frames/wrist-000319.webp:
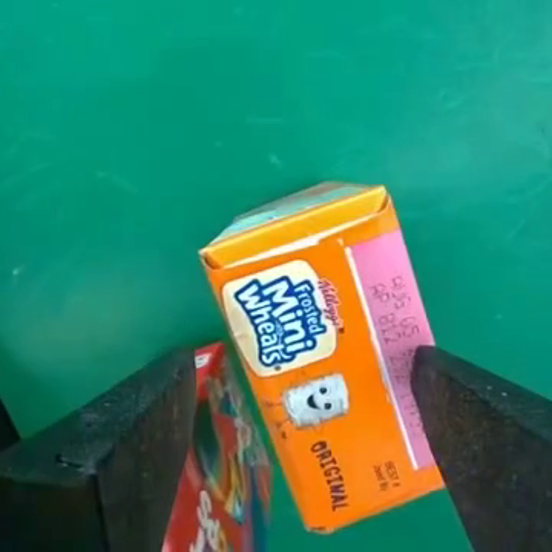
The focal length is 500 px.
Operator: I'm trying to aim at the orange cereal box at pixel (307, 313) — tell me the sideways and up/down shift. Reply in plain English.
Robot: Correction is 1 mm left and 15 mm up.
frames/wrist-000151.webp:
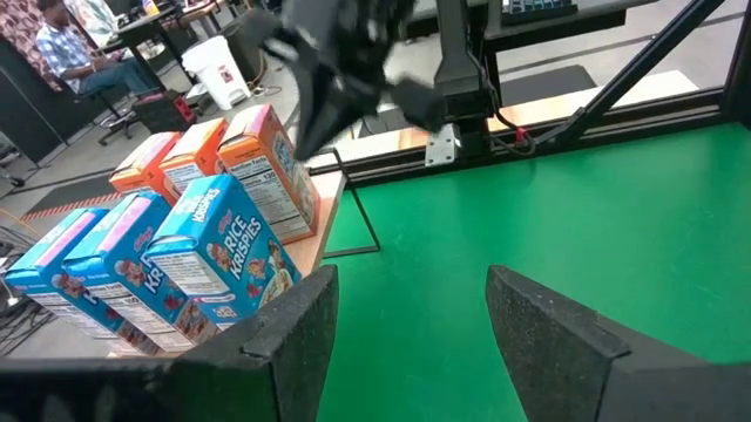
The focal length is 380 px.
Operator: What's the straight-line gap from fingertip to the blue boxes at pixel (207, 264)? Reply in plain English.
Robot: 176 mm away.
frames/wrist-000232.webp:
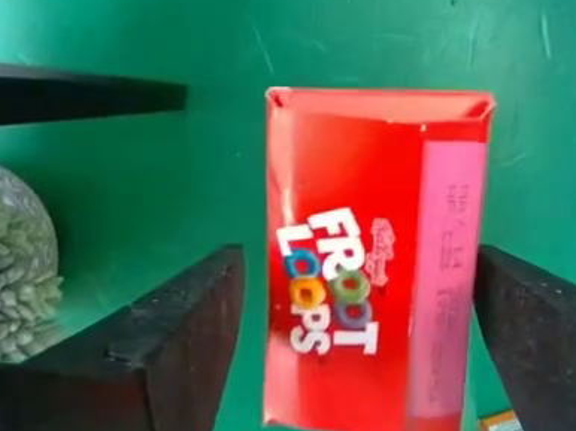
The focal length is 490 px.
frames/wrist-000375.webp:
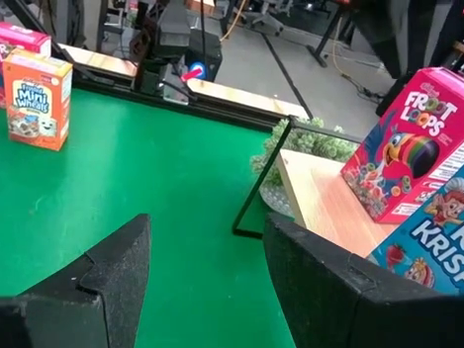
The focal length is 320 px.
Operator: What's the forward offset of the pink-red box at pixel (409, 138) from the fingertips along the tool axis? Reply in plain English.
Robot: 176 mm forward.
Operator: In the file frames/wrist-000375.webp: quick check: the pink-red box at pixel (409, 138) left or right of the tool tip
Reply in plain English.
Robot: Right, I think.
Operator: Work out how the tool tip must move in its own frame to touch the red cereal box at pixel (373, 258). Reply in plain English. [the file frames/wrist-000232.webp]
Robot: To get to the red cereal box at pixel (373, 258): 2 mm right, 8 mm up and 11 mm back.
